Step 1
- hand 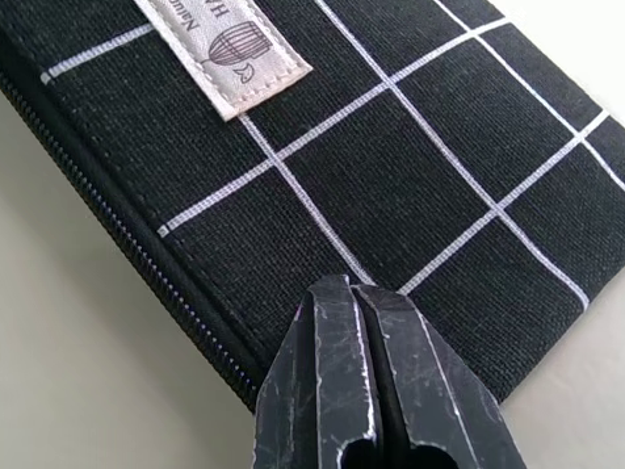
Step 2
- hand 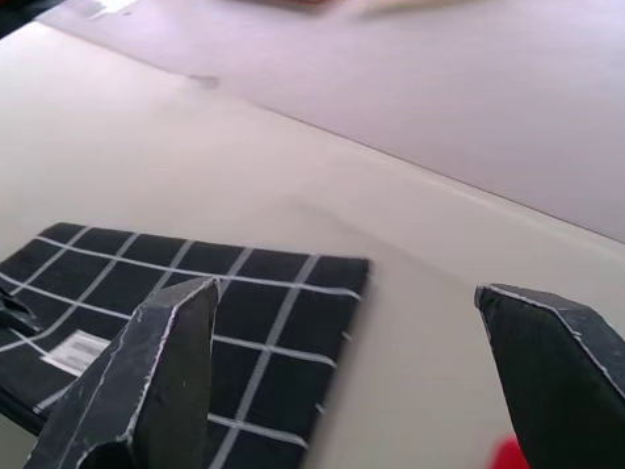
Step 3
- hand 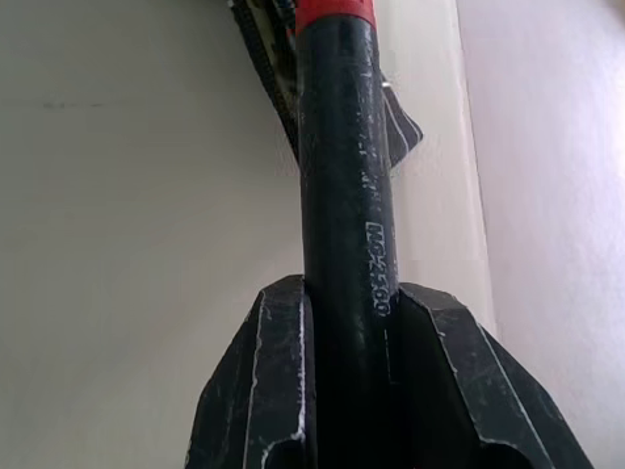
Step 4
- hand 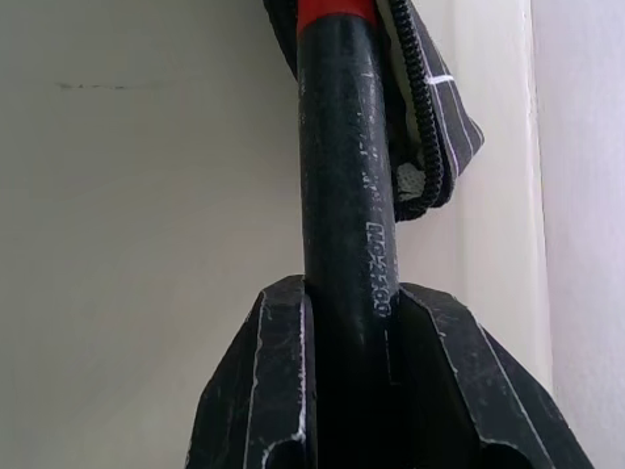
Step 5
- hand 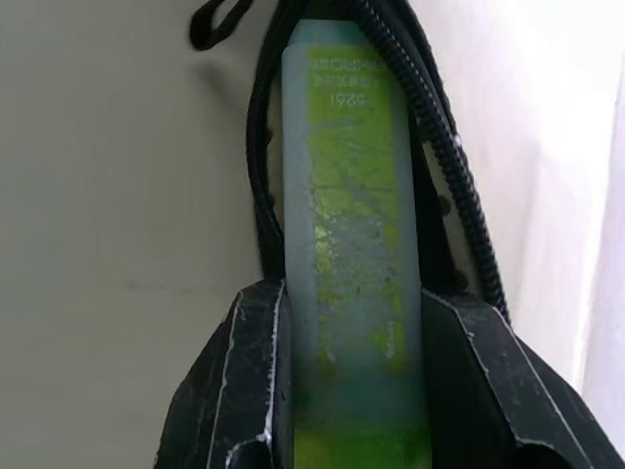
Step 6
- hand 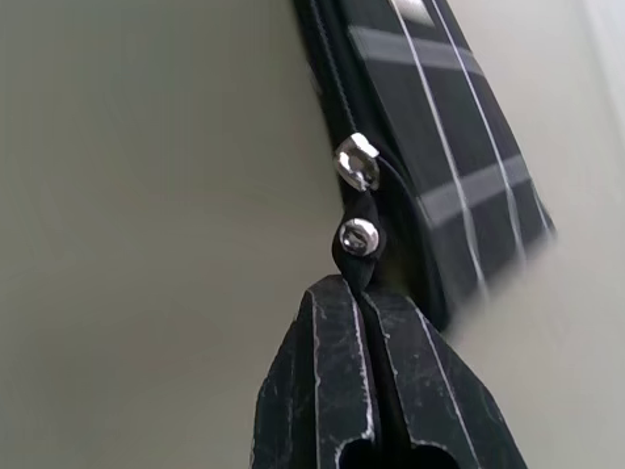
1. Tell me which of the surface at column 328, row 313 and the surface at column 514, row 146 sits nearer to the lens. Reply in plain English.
The nearer one is the surface at column 328, row 313.
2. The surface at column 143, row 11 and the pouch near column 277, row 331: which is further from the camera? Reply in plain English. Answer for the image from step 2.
The surface at column 143, row 11 sits farther back.
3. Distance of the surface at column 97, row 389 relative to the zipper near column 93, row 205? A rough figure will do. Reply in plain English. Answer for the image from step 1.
Just about 4 cm.
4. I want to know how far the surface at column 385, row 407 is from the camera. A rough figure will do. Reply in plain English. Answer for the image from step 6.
The surface at column 385, row 407 sits about 6 cm away.
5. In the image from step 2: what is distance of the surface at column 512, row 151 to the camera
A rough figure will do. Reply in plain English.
Close to 27 cm.
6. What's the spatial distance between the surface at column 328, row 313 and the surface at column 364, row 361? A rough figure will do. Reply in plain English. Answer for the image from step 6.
About 1 cm, straight-line.
